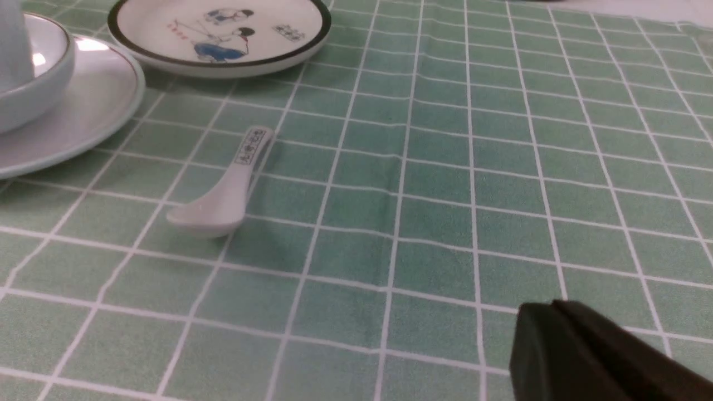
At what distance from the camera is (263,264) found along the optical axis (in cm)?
28.5

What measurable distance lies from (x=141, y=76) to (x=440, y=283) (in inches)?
10.40

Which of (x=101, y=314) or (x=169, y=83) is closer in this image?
(x=101, y=314)

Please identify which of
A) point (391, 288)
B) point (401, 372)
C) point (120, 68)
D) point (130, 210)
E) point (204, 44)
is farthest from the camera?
point (204, 44)

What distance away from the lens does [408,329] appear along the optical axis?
26.2 centimetres

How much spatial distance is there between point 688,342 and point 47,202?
0.373m

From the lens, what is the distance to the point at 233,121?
1.244 feet

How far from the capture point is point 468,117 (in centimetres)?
41.1

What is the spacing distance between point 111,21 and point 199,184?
19.8cm

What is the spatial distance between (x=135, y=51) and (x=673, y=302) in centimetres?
41.0

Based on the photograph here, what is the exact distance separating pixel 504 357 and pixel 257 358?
12.3cm

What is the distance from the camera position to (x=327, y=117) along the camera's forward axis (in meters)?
0.393

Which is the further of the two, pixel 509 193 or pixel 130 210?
pixel 509 193

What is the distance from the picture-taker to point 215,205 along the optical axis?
0.976 ft

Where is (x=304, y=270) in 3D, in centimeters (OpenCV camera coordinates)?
(-3.5, 3.5, 28.4)

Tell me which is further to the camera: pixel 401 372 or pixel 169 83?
pixel 169 83

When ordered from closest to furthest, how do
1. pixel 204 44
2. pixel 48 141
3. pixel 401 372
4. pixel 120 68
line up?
pixel 401 372
pixel 48 141
pixel 120 68
pixel 204 44

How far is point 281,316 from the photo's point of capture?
262 millimetres

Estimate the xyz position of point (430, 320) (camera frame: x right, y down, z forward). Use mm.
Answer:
(34, 59, 268)

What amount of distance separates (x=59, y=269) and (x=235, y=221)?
0.095m

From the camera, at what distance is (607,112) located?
43.3cm

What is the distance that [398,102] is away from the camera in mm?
418

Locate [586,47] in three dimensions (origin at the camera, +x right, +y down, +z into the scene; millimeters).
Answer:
(225, -167, 520)
